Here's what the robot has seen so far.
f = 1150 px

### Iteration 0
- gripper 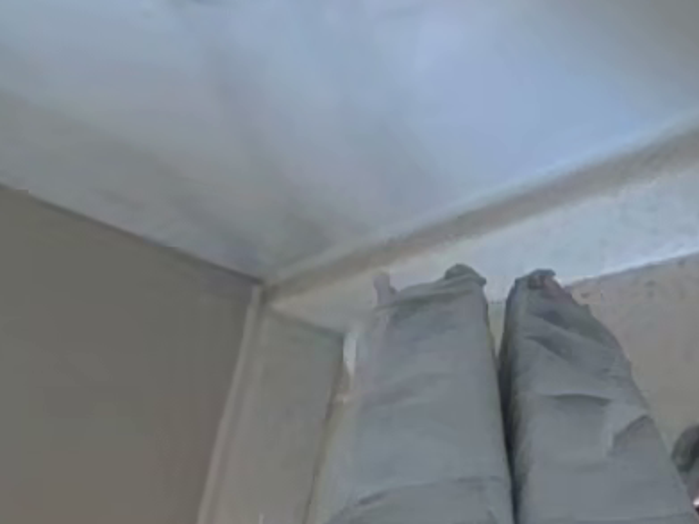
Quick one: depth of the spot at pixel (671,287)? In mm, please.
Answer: 336 millimetres
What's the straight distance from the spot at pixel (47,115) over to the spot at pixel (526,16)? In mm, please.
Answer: 189 millimetres
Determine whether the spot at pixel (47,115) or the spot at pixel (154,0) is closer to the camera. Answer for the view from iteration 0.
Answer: the spot at pixel (154,0)

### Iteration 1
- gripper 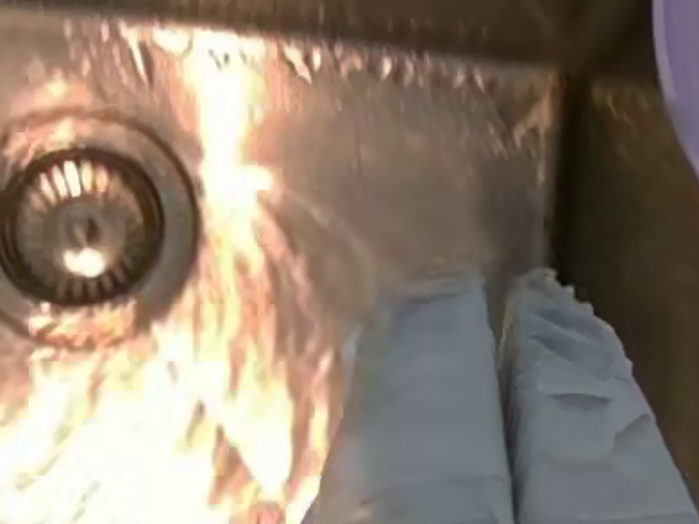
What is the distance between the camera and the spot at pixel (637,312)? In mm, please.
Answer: 469 millimetres
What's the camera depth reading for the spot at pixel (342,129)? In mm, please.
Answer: 618 millimetres
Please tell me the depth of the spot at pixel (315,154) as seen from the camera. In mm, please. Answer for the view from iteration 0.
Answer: 372 millimetres

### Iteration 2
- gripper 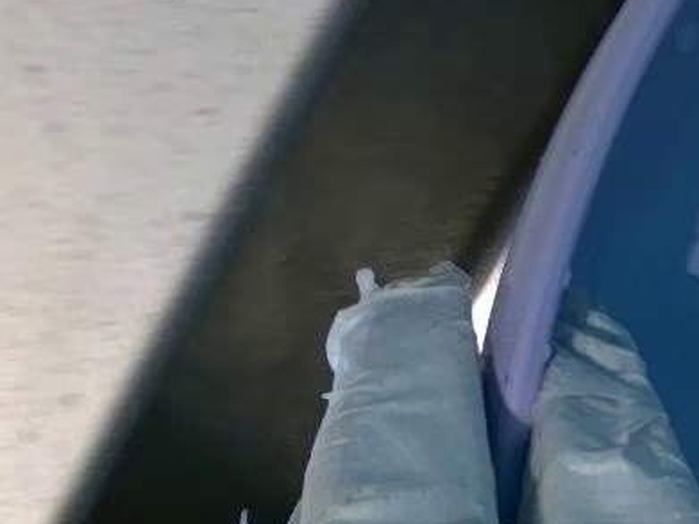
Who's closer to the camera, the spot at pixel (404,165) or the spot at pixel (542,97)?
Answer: the spot at pixel (404,165)
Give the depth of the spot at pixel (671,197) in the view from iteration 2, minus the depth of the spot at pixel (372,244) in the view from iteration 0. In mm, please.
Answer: -284 millimetres
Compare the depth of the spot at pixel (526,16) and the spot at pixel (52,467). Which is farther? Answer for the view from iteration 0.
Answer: the spot at pixel (52,467)
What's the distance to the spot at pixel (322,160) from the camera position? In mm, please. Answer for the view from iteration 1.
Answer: 615 millimetres
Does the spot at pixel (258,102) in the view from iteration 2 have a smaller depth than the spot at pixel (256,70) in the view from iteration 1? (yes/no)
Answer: yes
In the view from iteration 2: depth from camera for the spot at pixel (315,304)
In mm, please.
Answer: 404 millimetres
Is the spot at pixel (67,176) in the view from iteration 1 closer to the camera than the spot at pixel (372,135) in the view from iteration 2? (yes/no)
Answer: no
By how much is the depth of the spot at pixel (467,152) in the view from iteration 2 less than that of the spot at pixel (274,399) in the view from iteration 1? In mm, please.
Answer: 151 millimetres
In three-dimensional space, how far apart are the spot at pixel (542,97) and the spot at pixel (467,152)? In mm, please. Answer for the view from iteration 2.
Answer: 57 millimetres
